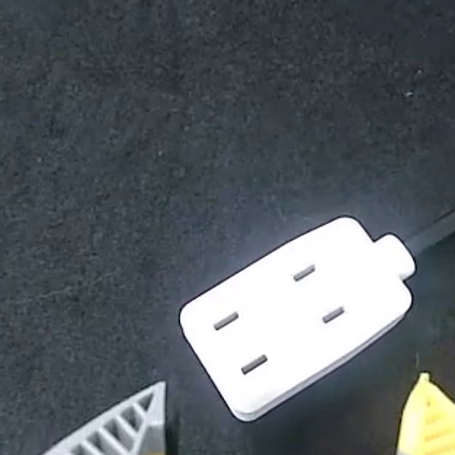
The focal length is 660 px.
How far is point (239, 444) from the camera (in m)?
0.163
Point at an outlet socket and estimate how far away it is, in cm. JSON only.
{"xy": [297, 316], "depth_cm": 15.1}
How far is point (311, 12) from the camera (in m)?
0.191
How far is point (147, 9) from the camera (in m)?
0.196
